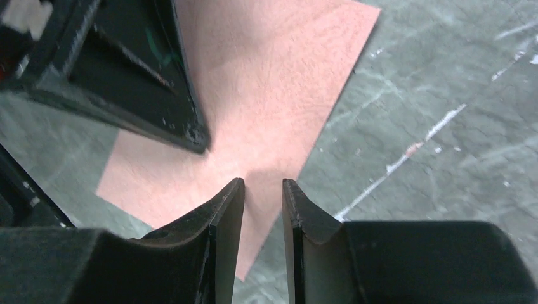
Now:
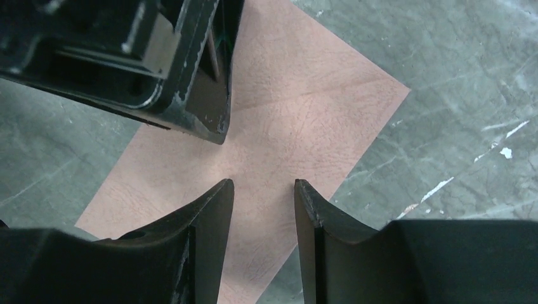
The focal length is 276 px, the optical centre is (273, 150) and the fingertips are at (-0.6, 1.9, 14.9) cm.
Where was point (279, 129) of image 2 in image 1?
[247, 83]
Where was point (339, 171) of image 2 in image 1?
[317, 116]
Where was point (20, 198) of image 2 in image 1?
[58, 178]
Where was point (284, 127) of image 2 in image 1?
[251, 80]
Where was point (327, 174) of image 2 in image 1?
[304, 122]
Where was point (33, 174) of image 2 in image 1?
[64, 157]
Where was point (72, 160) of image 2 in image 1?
[87, 141]
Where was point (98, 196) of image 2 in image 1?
[108, 168]
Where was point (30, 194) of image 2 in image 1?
[64, 174]
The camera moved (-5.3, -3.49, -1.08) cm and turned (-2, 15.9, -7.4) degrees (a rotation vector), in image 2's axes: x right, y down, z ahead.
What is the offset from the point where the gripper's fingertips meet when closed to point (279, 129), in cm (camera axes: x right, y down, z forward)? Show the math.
In image 1: (247, 83)
Lens distortion: small
Corrected for the turn = (247, 83) rotated by (2, -15.9, 7.4) degrees = (176, 60)
Shift in x = 176 - 279 = -103 px
Pixels from centre = 176 - 273 = -97 px
Depth = (focal length · move right - pixels from centre · move ahead) / shift = (276 · (-5.3) - (-97) · (-1.08)) / (-103) = (-1462.8 - 104.76) / (-103) = -1567.56 / (-103) = 15.2 cm
Right of the camera = (x - centre x) · depth / focal length = (279 - 273) · 15.2 / 276 = 0.3 cm
Down from the camera = (y - centre y) · depth / focal length = (129 - 150) · 15.2 / 276 = -1.2 cm
Offset = (right, down, depth) - fingertips = (0.3, -1.2, 15.2) - (-0.6, 1.9, 14.9) = (0.9, -3.1, 0.3) cm
Would the fingertips close on that exact spot? no
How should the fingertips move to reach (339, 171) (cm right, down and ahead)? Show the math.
In image 1: (317, 116)
Lens distortion: small
Corrected for the turn = (317, 116) rotated by (2, -15.9, 7.4) degrees = (245, 107)
Shift in x = 245 - 339 = -94 px
Pixels from centre = 245 - 273 = -28 px
Depth = (focal length · move right - pixels from centre · move ahead) / shift = (276 · (-5.3) - (-28) · (-1.08)) / (-94) = (-1462.8 - 30.24) / (-94) = -1493.04 / (-94) = 15.9 cm
Right of the camera = (x - centre x) · depth / focal length = (339 - 273) · 15.9 / 276 = 3.8 cm
Down from the camera = (y - centre y) · depth / focal length = (171 - 150) · 15.9 / 276 = 1.2 cm
Offset = (right, down, depth) - fingertips = (3.8, 1.2, 15.9) - (-0.6, 1.9, 14.9) = (4.4, -0.7, 1.0) cm
Would the fingertips close on that exact spot? maybe
